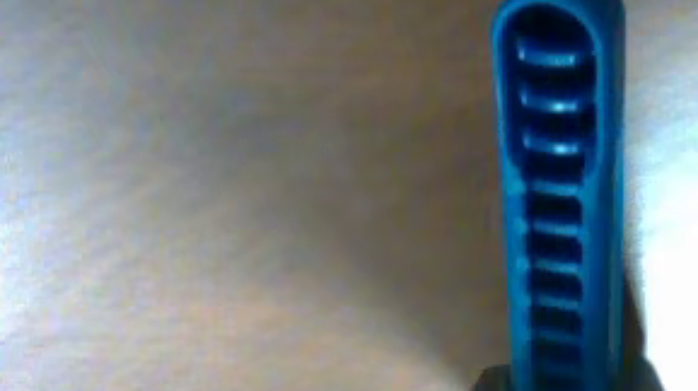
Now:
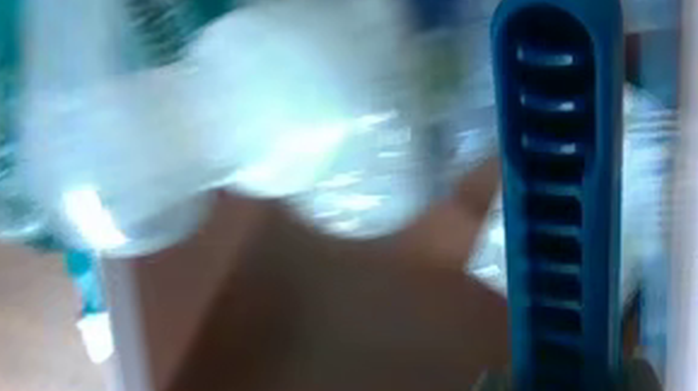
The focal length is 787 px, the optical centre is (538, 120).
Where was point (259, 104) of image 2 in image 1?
out of view
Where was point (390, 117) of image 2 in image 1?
out of view
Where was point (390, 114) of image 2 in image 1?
out of view
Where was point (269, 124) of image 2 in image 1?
out of view
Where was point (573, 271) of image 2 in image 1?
on the gripper
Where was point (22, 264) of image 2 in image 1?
out of view
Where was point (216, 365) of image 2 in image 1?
out of view
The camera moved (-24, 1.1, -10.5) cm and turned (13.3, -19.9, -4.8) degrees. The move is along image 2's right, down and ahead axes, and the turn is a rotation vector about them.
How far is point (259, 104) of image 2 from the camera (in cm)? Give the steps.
Same point in image 1: out of view, so can't triangulate
Depth ≈ 15.7 cm
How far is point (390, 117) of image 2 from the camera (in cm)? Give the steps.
Same point in image 1: out of view, so can't triangulate
Depth ≈ 18.1 cm
